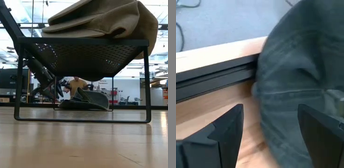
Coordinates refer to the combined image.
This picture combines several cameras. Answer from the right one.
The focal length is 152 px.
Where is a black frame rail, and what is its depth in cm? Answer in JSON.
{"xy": [178, 84], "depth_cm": 11.1}
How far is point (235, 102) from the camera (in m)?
0.142
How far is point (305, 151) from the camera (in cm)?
14.9
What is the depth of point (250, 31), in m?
1.158
